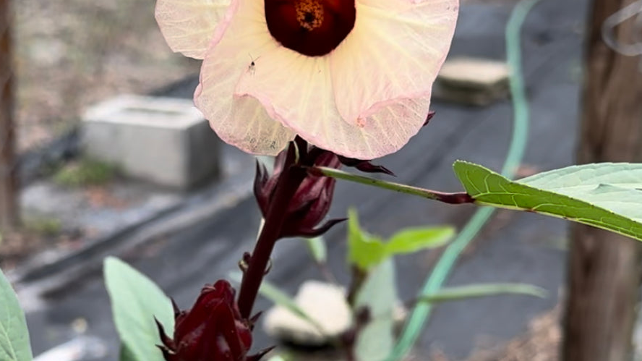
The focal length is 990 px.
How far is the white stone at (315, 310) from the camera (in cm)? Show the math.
Opposite edges: (262, 319), (352, 319)
Real size ≈ 20.1 cm
Size in the image = 352 - 262 = 90 px
Distance = focal length * real size / size in the image = 990 * 20.1 / 90 = 221.1 cm
